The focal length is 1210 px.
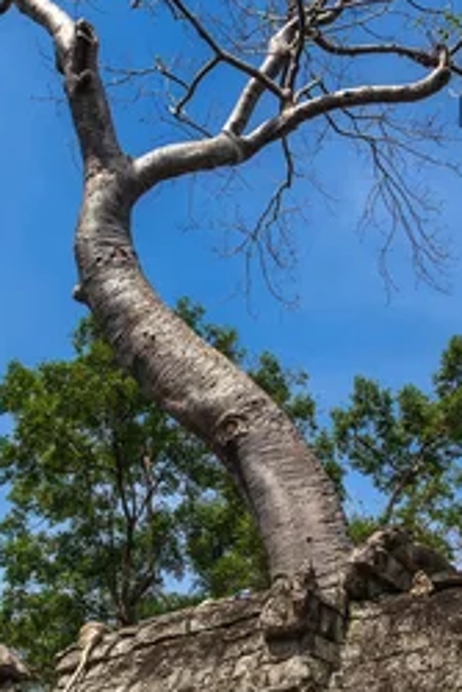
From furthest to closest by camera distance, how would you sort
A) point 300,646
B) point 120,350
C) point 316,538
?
point 120,350
point 316,538
point 300,646

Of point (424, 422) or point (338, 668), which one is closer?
point (338, 668)

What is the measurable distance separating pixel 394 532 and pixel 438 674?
207 centimetres

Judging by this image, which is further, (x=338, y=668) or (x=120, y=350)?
(x=120, y=350)

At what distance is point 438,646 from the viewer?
8808 mm

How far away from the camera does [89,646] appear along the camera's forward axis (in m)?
11.4

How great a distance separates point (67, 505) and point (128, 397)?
2600mm

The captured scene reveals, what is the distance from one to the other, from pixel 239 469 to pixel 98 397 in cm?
1003

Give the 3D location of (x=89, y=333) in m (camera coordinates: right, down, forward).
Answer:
(-3.09, -0.25, 26.44)

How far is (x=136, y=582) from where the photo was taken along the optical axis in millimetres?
24780

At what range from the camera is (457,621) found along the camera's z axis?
351 inches

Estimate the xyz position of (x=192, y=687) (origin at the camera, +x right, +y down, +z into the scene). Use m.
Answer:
(-0.32, 2.83, 9.80)

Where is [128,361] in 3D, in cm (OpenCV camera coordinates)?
(-140, 22, 1646)

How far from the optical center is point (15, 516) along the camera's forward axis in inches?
996

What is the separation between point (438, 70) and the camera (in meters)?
19.0

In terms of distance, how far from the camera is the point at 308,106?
19330mm

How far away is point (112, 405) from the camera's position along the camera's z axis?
2463cm

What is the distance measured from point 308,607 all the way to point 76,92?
1117 cm

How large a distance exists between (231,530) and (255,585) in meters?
1.32

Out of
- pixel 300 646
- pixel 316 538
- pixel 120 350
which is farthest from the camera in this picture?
pixel 120 350

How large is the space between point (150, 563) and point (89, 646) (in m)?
13.7

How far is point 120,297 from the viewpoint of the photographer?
16661 mm
